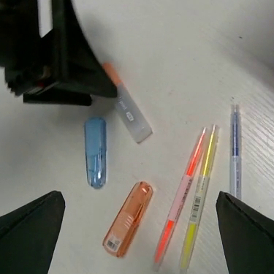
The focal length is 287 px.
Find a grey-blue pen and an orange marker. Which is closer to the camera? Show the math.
Grey-blue pen: pixel (234, 151), depth ≈ 27.5 cm
Orange marker: pixel (128, 218), depth ≈ 30.5 cm
Compare the depths: 27.5 < 30.5
Closer to the camera: grey-blue pen
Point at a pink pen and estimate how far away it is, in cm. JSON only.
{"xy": [180, 199], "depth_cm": 28.9}
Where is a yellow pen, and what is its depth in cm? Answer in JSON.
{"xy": [199, 195], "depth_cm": 28.0}
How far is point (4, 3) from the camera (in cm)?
26.2
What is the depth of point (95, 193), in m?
0.344
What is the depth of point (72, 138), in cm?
37.6
